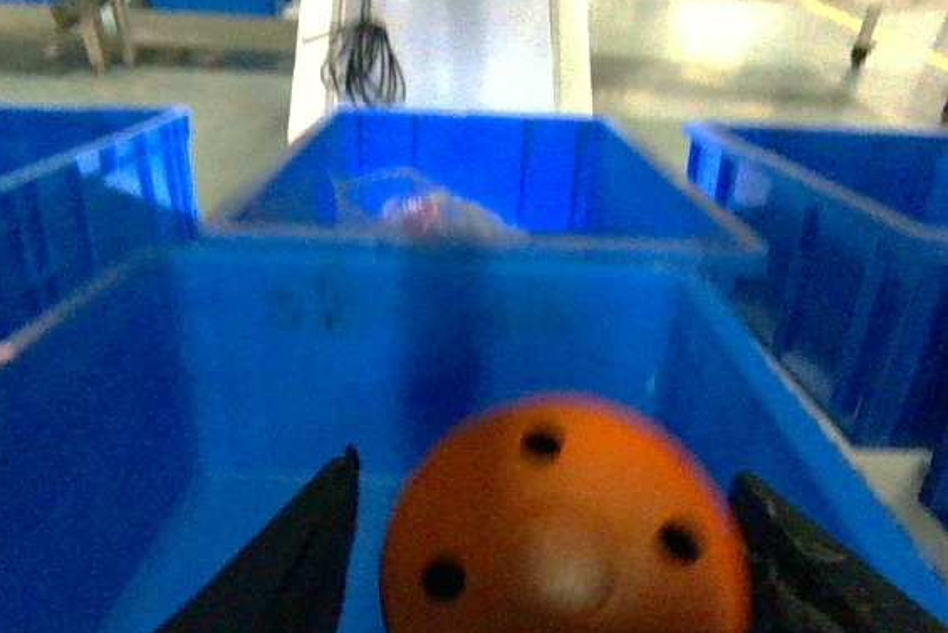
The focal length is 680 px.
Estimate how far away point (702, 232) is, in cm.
48.7
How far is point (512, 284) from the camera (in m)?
0.39
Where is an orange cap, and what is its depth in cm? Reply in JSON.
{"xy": [566, 563], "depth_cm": 7.2}
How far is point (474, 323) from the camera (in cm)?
39.5
